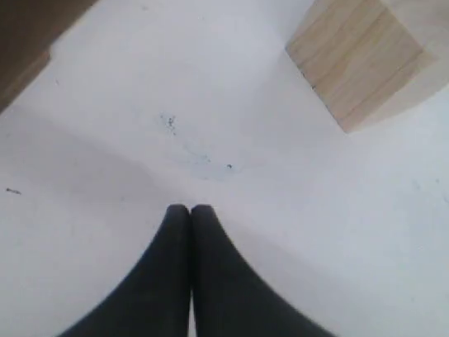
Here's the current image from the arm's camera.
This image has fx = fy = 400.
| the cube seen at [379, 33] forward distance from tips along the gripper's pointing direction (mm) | 72 |
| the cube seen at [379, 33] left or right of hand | right |
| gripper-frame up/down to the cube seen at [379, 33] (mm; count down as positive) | -48 |
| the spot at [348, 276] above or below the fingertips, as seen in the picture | below |
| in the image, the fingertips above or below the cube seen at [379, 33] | below |
